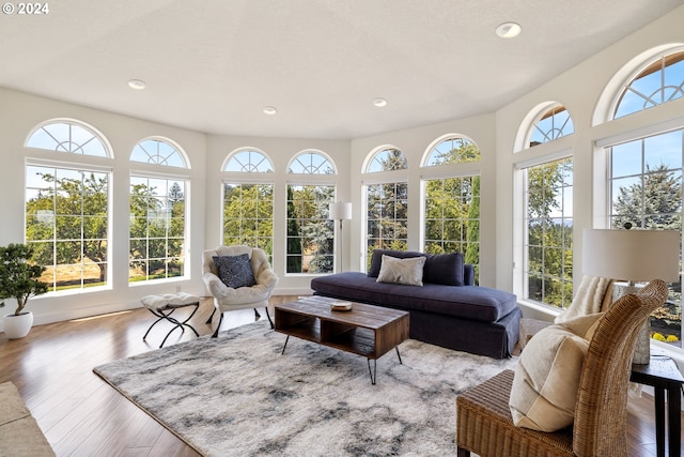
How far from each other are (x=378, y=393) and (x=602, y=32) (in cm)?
331

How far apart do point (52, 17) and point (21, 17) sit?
225mm

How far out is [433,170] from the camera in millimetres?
4965

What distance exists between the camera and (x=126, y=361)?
2.92m

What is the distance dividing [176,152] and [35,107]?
1.71 m

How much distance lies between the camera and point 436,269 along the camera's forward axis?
4051 mm

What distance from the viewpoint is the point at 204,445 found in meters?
1.82

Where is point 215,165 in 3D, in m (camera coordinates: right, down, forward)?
(-2.16, -1.07, 5.57)

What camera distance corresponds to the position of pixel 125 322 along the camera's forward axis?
4.10 m

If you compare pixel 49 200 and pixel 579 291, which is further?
pixel 49 200

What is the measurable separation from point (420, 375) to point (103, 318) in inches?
161

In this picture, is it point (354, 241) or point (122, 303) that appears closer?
point (122, 303)

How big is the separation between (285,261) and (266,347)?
254 cm

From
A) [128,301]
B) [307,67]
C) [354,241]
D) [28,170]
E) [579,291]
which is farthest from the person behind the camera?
[354,241]

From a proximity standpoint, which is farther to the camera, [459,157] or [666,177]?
[459,157]

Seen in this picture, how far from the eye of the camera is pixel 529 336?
7.64 feet

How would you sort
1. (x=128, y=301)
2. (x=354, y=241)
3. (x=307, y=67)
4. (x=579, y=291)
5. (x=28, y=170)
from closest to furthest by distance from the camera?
1. (x=579, y=291)
2. (x=307, y=67)
3. (x=28, y=170)
4. (x=128, y=301)
5. (x=354, y=241)

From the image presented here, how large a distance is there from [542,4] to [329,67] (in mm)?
1806

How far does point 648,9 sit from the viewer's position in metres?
2.32

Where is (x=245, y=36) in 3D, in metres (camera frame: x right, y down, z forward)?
(-0.81, -1.60, 2.74)

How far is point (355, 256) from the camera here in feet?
19.0

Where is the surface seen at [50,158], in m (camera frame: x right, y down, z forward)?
(-3.63, -0.87, 4.07)

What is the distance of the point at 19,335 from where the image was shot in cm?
350
